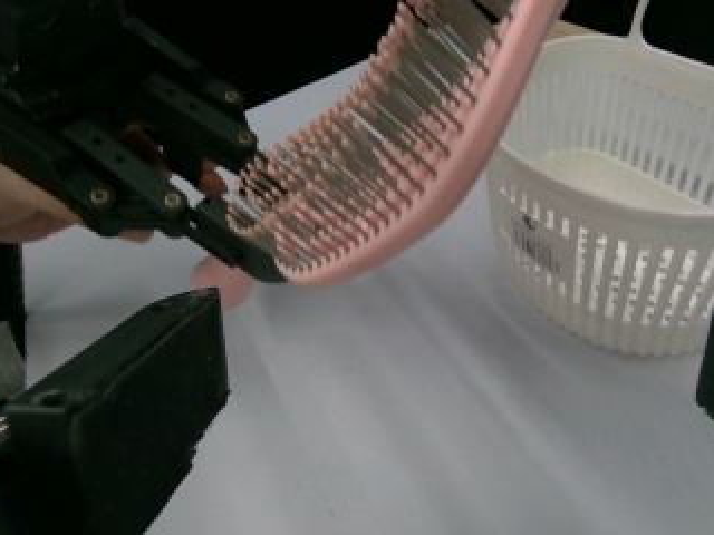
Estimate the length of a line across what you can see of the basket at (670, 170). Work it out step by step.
Actual size ≈ 14.1 cm
Edge pixels: (679, 56), (679, 353)
Size in pixels = 353 - 56 = 297 px
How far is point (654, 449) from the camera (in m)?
0.210
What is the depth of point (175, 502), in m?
0.232
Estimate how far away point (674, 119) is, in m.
0.246
